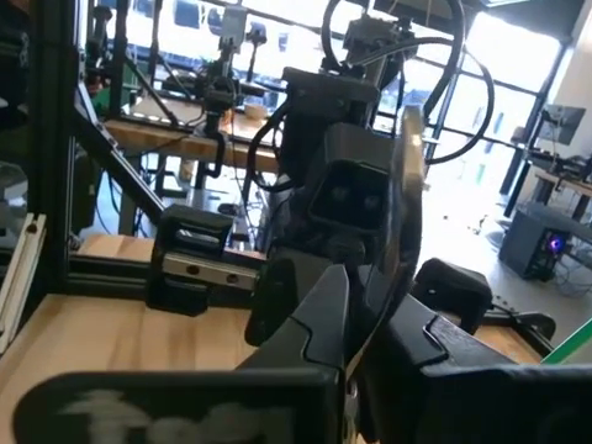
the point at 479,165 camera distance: 181 inches
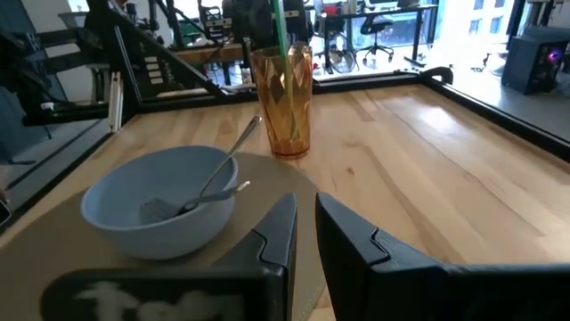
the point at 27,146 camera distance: 109 inches
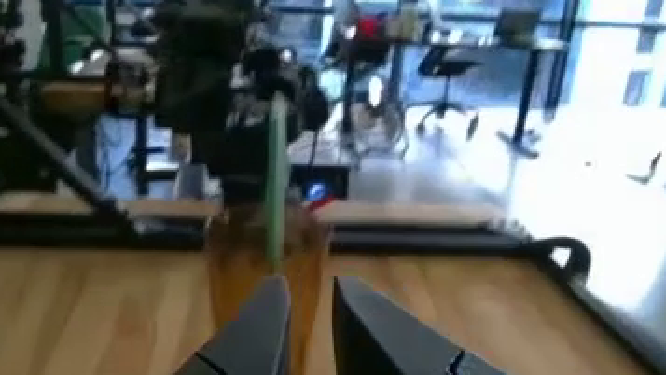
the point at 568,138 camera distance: 182 inches
